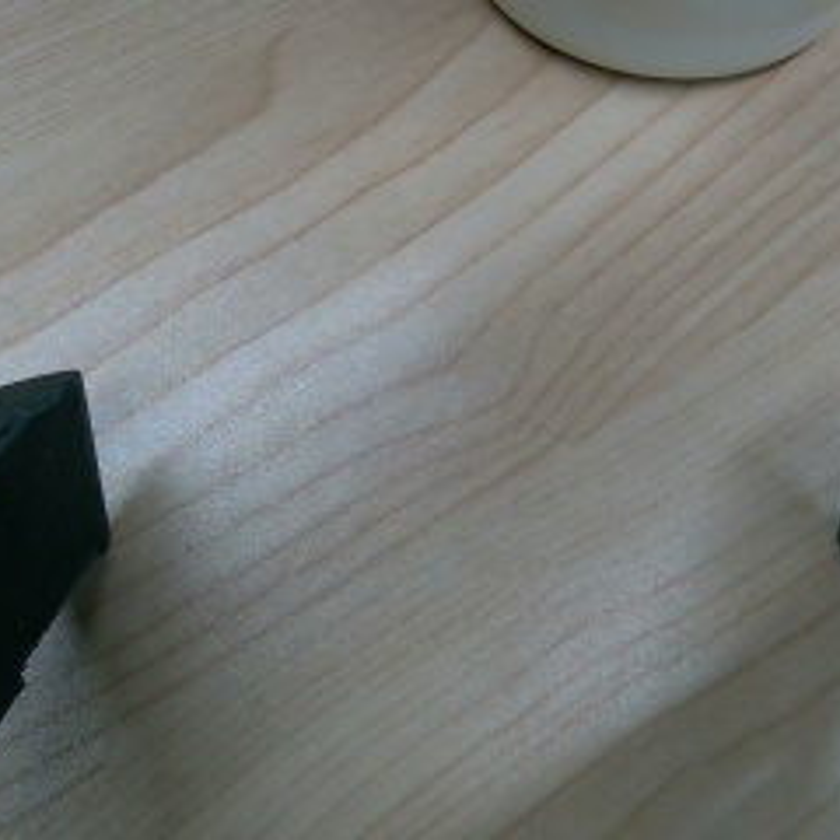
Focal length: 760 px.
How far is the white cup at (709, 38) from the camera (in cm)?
12.5
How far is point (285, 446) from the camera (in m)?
0.102
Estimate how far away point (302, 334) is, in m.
0.108
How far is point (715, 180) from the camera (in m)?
0.120
